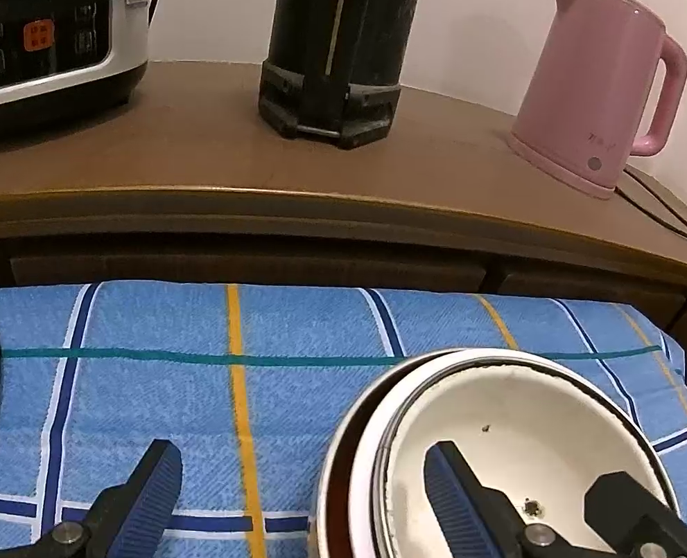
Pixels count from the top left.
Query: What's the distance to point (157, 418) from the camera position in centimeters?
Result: 15.2
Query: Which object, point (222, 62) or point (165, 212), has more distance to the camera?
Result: point (222, 62)
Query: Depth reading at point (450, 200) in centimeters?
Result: 27.5
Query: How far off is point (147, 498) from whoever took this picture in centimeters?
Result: 8.3
